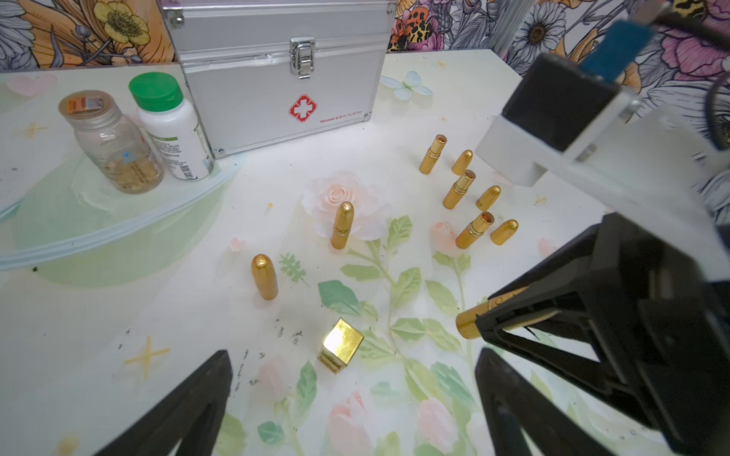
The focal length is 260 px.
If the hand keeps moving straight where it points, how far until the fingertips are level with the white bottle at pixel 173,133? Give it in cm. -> About 21 centimeters along the axis.
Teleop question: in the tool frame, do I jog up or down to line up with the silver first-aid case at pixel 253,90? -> In the tool frame, the vertical direction toward the silver first-aid case at pixel 253,90 is up.
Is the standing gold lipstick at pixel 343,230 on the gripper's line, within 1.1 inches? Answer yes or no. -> no
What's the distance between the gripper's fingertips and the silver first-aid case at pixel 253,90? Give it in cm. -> I'd put it at 31 centimeters.
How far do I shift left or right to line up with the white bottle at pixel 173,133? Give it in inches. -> Maybe 7 inches to the left.
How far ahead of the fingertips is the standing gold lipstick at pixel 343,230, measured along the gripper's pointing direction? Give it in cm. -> The standing gold lipstick at pixel 343,230 is 18 centimeters ahead.
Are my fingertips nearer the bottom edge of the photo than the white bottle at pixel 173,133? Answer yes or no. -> Yes.
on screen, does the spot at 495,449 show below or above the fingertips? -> The spot at 495,449 appears below the fingertips in the picture.
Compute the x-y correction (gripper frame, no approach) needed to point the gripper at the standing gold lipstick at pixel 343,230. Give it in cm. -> The sideways and vertical offset from the gripper's axis to the standing gold lipstick at pixel 343,230 is 2 centimeters to the left and 5 centimeters down.
